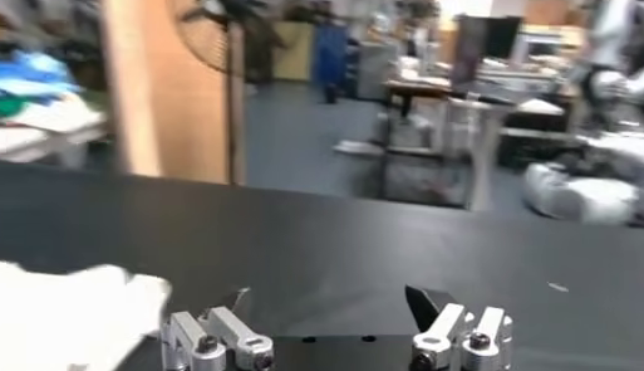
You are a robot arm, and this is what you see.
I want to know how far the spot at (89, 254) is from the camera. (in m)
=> 0.42 metres
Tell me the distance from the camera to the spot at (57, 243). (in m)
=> 0.44 metres
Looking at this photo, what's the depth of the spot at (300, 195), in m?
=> 0.59 metres
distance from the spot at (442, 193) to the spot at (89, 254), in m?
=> 2.65 metres
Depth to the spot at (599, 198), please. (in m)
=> 2.32 metres
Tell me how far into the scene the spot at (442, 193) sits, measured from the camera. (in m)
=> 2.85 metres
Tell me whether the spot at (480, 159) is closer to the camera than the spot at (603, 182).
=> Yes
